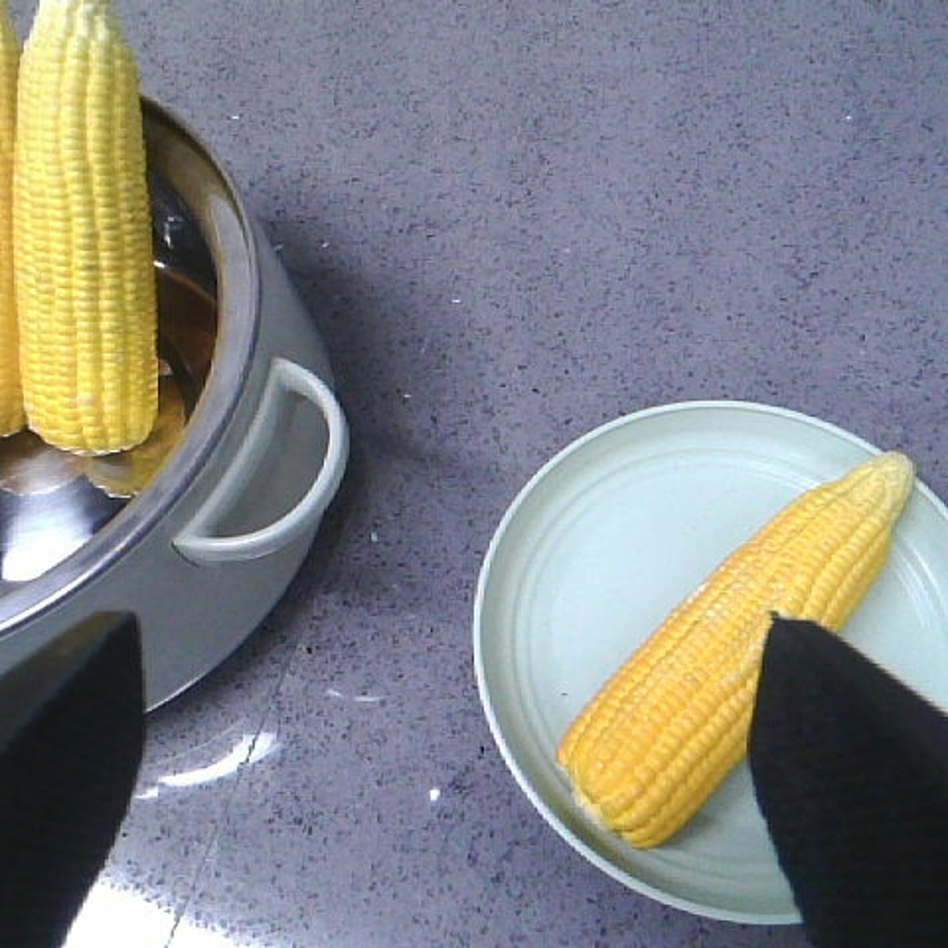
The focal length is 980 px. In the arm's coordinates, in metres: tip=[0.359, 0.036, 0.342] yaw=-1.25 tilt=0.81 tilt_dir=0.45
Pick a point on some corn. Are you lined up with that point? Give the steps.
Corn: pixel (658, 739)
Spot straight below the gripper: (537, 832)
Error right in the image ≈ 0.044 m
Error up in the image ≈ 0.027 m
Image right, in the arm's axes = (cos(yaw), sin(yaw)) = (cos(-1.25), sin(-1.25)) = (0.315, -0.949)
Image up, in the arm's axes = (-sin(yaw), cos(yaw)) = (0.949, 0.315)
Move = error right × image right + error up × image up = 0.044 × (0.315, -0.949) + 0.027 × (0.949, 0.315) = (0.039, -0.033) m
Target = tip + move = (0.359, 0.036) + (0.039, -0.033) = (0.398, 0.003) m
Distance to move = √(0.039² + (-0.033)²) = 0.051 m
Lined up (within 0.02 m)? 0.051 ≥ 0.02, so no
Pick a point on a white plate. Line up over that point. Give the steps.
White plate: pixel (619, 528)
Spot straight below the gripper: (537, 832)
Error right in the image ≈ 0.037 m
Error up in the image ≈ 0.118 m
Image right, in the arm's axes = (cos(yaw), sin(yaw)) = (cos(-1.25), sin(-1.25)) = (0.315, -0.949)
Image up, in the arm's axes = (-sin(yaw), cos(yaw)) = (0.949, 0.315)
Move = error right × image right + error up × image up = 0.037 × (0.315, -0.949) + 0.118 × (0.949, 0.315) = (0.124, 0.002) m
Target = tip + move = (0.359, 0.036) + (0.124, 0.002) = (0.483, 0.038) m
Distance to move = √(0.124² + 0.002²) = 0.124 m
Lined up already (within 0.02 m)? 0.124 ≥ 0.02, so no
